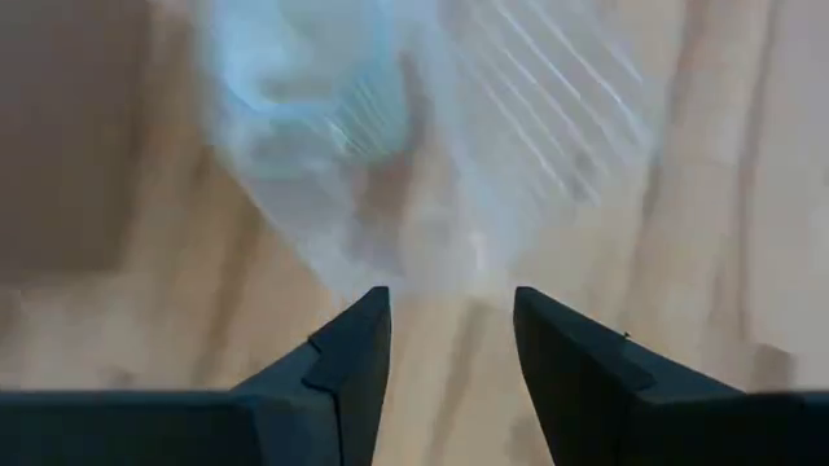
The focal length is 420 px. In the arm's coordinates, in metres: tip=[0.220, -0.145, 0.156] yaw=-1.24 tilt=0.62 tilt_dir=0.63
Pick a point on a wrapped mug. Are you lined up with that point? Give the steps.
Wrapped mug: pixel (311, 117)
Spot straight below the gripper: (489, 327)
Gap right in the image ≈ -0.123 m
Gap up in the image ≈ 0.155 m
Image right, in the arm's axes = (cos(yaw), sin(yaw)) = (cos(-1.24), sin(-1.24)) = (0.325, -0.946)
Image up, in the arm's axes = (-sin(yaw), cos(yaw)) = (0.946, 0.325)
Move = gap right × image right + gap up × image up = -0.123 × (0.325, -0.946) + 0.155 × (0.946, 0.325) = (0.107, 0.167) m
Goal = tip + move = (0.220, -0.145) + (0.107, 0.167) = (0.327, 0.022) m
Distance to move = √(0.107² + 0.167²) = 0.198 m
Lined up (within 0.02 m)? 0.198 ≥ 0.02, so no
